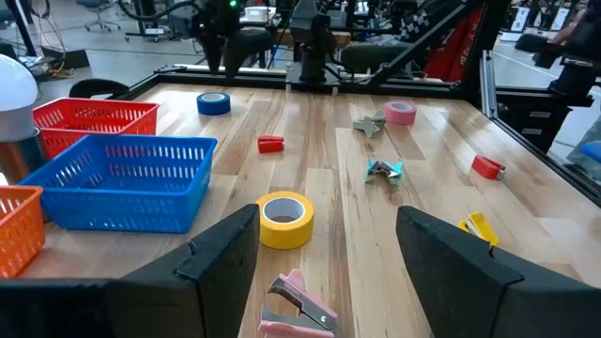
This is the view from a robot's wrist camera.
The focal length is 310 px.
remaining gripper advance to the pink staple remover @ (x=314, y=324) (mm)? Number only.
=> 72
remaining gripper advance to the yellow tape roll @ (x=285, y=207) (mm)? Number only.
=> 192
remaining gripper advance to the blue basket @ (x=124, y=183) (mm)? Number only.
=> 246
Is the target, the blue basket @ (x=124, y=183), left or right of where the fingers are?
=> left
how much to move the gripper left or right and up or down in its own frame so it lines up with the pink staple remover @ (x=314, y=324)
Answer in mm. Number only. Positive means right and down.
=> (-2, 123)
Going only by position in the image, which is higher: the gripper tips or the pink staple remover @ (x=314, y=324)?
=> the gripper tips
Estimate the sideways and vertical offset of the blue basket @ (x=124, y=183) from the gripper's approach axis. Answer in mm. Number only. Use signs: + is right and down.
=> (-229, 84)
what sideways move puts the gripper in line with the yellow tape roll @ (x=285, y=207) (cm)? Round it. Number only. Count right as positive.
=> -3
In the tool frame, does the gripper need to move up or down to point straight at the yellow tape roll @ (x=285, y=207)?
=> down
